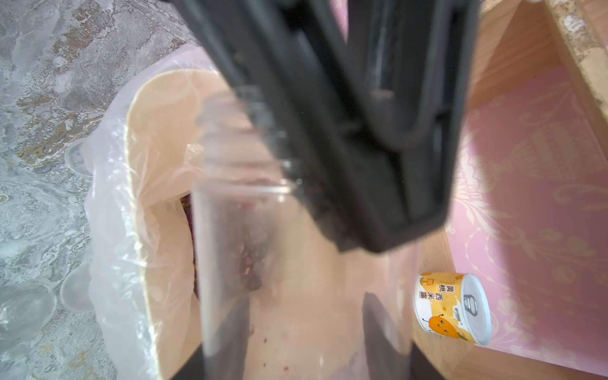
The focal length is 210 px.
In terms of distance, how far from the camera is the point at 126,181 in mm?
102

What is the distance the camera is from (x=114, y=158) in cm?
10.4

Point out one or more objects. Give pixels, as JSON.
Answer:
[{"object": "clear jar", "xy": [230, 213]}]

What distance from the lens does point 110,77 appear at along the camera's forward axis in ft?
1.115

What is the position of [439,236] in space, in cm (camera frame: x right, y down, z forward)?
(24.3, 8.3, 38.4)

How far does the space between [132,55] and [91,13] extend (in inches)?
2.98

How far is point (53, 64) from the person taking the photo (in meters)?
0.303

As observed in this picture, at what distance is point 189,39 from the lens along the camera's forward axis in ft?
1.434

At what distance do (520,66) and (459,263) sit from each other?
31.9 centimetres

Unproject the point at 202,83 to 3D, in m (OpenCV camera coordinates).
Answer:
(-0.070, -0.066, 0.146)

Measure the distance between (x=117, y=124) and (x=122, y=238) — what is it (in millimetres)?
55

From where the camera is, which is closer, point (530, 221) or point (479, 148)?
point (530, 221)

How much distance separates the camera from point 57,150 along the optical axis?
28.3cm

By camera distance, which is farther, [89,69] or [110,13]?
[110,13]

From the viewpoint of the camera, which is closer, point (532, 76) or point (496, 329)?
point (532, 76)

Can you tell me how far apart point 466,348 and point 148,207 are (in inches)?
18.56

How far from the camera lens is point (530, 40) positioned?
0.826ft

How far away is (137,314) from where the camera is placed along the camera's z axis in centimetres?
9.5
